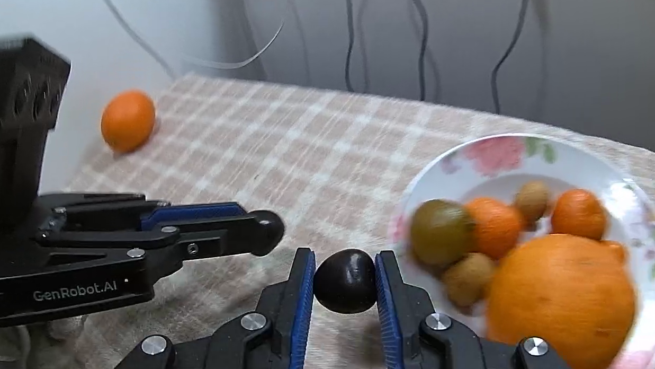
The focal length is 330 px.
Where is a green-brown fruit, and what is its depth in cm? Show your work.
Position in the image: (442, 232)
Opposite edges: (407, 236), (474, 236)
Size in the image = 474 - 407 = 67 px
True size ≈ 3.1 cm
Distance = focal length · true size / size in the image = 330 · 3.1 / 67 = 15.3 cm
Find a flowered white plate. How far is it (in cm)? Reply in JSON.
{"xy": [471, 152], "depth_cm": 19.7}
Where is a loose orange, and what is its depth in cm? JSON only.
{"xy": [128, 121], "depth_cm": 29.9}
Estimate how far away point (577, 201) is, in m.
0.15
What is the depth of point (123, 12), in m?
0.32
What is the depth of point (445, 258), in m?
0.14
